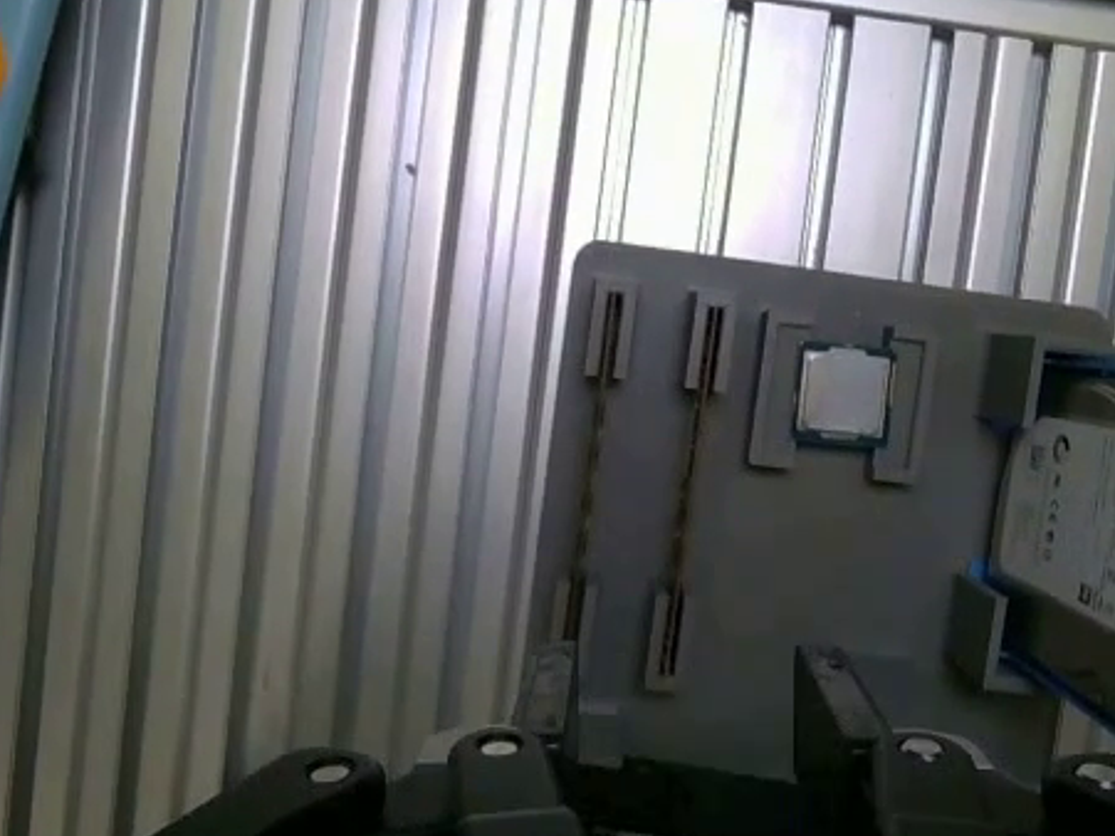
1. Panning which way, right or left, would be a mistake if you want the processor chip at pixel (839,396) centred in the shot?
Left.
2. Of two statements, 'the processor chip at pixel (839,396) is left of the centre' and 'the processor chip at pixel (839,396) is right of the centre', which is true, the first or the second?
The second.
